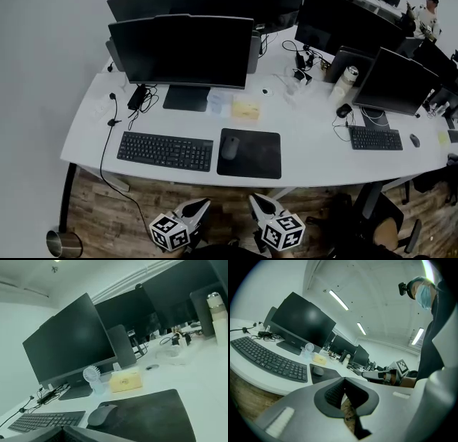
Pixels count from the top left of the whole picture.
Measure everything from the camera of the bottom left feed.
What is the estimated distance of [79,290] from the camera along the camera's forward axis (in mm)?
3271

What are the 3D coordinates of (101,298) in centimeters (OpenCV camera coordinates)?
(-26.7, -144.1, 324.6)

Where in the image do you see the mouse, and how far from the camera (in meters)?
[102,414], 0.306 meters

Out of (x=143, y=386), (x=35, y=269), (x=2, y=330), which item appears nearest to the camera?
(x=143, y=386)

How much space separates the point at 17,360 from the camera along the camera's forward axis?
1504mm

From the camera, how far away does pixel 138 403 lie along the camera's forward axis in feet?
1.16

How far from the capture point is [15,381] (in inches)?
52.23

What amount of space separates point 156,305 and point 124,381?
66.6 centimetres

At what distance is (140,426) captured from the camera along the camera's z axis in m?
0.25

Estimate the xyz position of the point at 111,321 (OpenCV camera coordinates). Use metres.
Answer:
(-0.011, -0.220, 0.905)

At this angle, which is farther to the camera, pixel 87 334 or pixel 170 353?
pixel 170 353

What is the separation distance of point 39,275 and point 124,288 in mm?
2312

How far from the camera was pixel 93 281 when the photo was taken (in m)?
3.16

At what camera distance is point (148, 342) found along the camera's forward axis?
4.215 feet

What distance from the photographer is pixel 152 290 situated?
0.87 meters

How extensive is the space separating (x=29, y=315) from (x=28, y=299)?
24.37 inches

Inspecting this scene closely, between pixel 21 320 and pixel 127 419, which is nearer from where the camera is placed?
pixel 127 419

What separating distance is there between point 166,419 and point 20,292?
3.65 m
